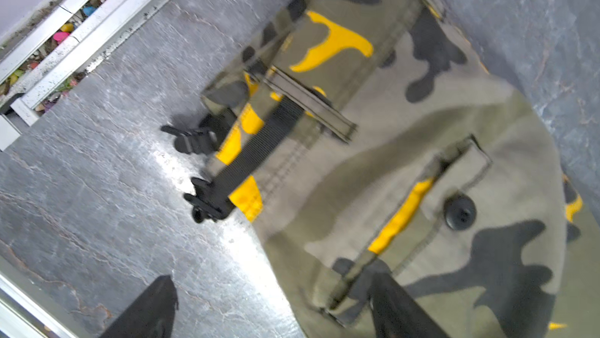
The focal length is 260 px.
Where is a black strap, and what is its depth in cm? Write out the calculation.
Pixel: (211, 204)
Endpoints: (193, 216), (292, 100)
Size in the image = √((292 - 193)² + (216 - 100)²) = 153 px
Real size ≈ 10.1 cm
Distance = focal length · real size / size in the image = 260 · 10.1 / 153 = 17.2 cm
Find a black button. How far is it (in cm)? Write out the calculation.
Pixel: (459, 208)
Endpoints: (455, 195), (464, 228)
Size in the image = √((464 - 455)² + (228 - 195)²) = 34 px
Real size ≈ 2.1 cm
Distance = focal length · real size / size in the image = 260 · 2.1 / 34 = 16.1 cm
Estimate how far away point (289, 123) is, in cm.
15.1
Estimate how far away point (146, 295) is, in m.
0.079
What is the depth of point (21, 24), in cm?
20.1
